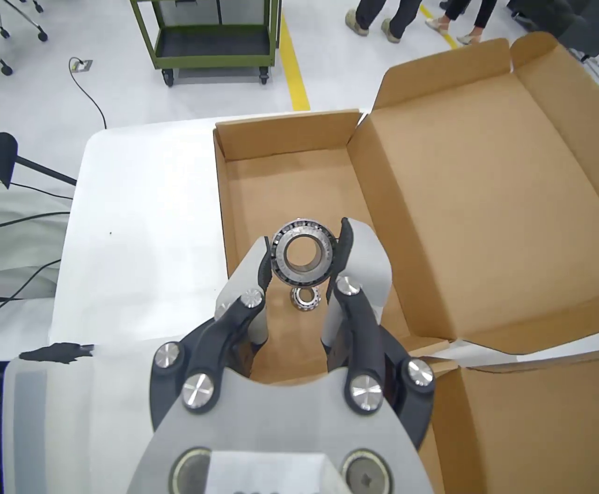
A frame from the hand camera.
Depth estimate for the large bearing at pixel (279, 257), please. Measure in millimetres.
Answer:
approx. 120 mm
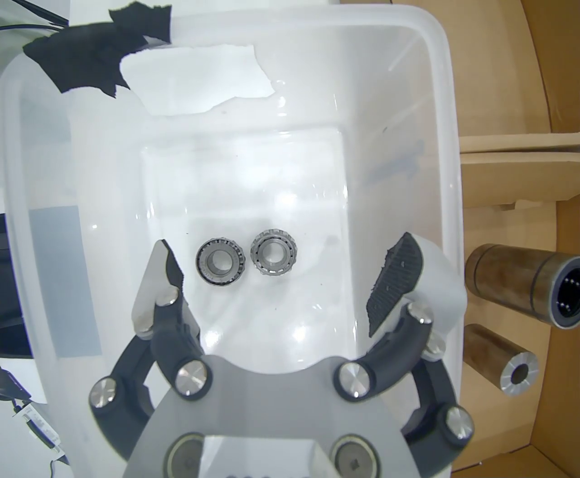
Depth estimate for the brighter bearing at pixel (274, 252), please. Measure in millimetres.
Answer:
approx. 177 mm
